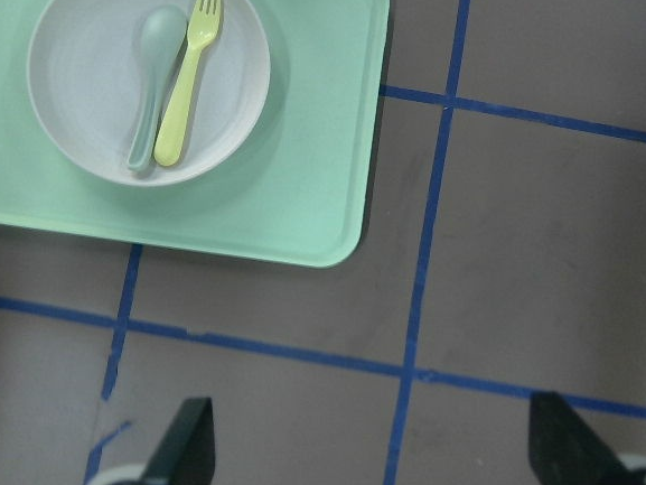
If this picture were projected onto a screen, which side would the plate located at column 84, row 70 be on for the audience in front: right or left?
Left.
Which side of the fork located at column 204, row 27 is its far side from the gripper, left or right, as the camera sees it?
Left.
Which way should the plate located at column 84, row 70 slide to get farther from the centre of the photo, left or right?
Left.
